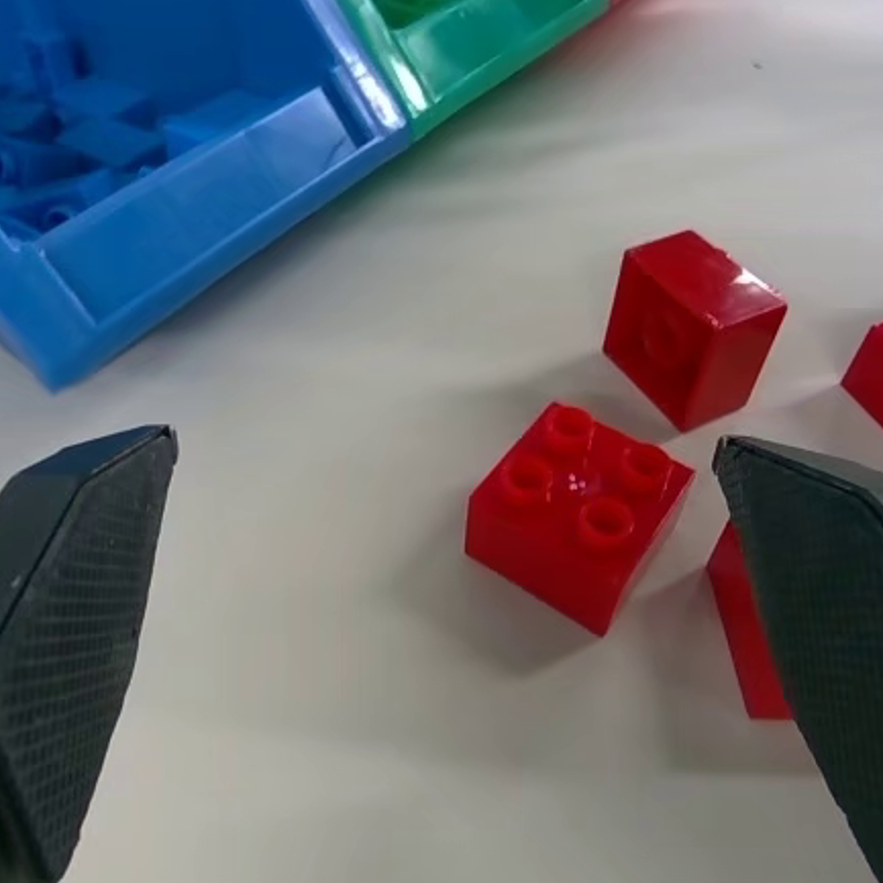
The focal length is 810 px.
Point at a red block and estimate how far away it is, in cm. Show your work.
Position in the image: (569, 512)
Edge pixels: (525, 586), (618, 432)
Size in the image = sqrt((618 - 525)^2 + (586 - 432)^2) = 180 px
Real size: about 3.5 cm
Distance = focal length * real size / size in the image = 810 * 3.5 / 180 = 15.8 cm
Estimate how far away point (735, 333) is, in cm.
16.7
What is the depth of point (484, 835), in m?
0.122
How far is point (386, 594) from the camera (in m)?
0.156
